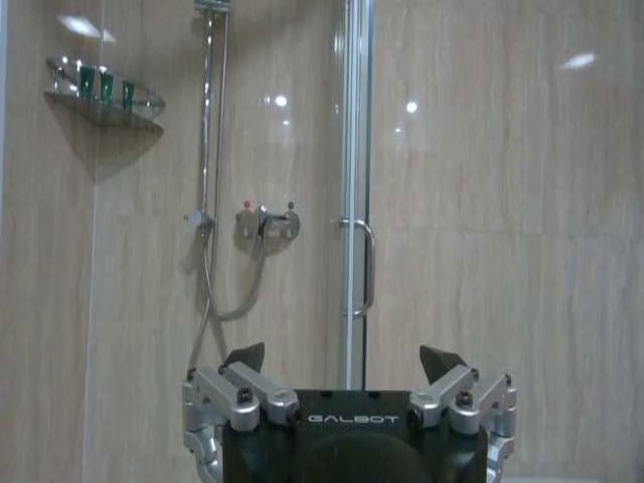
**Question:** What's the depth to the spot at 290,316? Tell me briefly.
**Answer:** Roughly 104.6 cm.

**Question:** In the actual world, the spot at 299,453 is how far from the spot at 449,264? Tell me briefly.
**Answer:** Best guess: 105.3 cm.

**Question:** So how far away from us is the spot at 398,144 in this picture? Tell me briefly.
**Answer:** 110.4 cm, roughly.

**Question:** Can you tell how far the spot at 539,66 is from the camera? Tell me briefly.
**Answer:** Looks like 114.0 cm.

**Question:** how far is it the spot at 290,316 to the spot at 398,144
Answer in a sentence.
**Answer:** I get 55.8 cm.

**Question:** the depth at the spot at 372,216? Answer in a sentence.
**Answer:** The depth is 107.8 cm.

